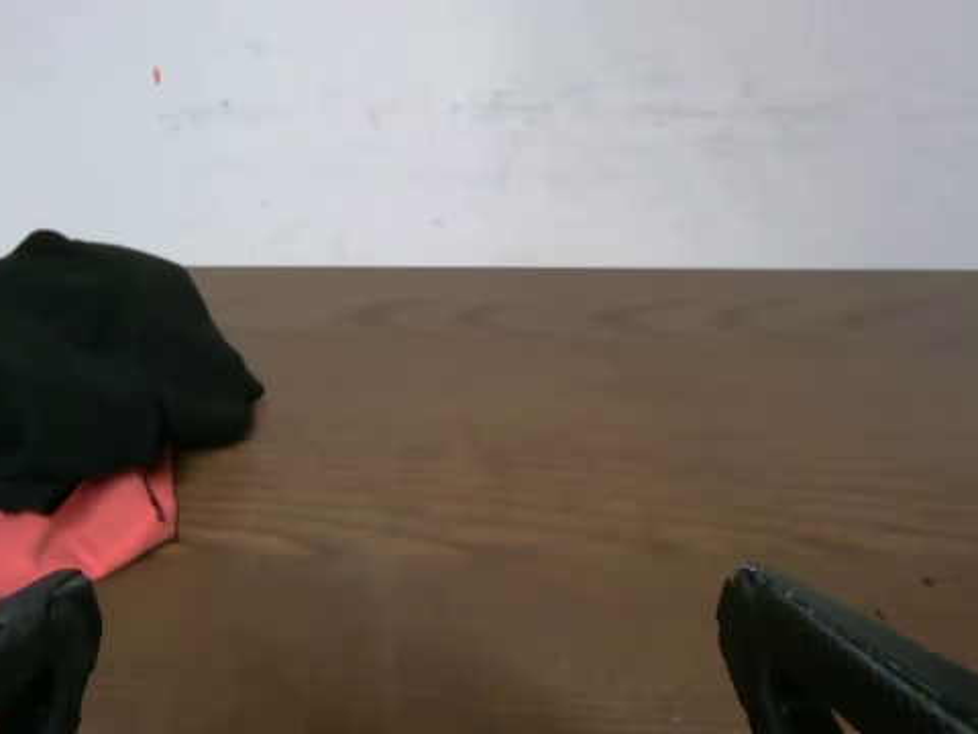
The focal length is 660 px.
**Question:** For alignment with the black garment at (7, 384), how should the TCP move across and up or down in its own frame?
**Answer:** left: 18.0 cm, down: 6.3 cm

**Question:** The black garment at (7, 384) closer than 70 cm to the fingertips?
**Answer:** yes

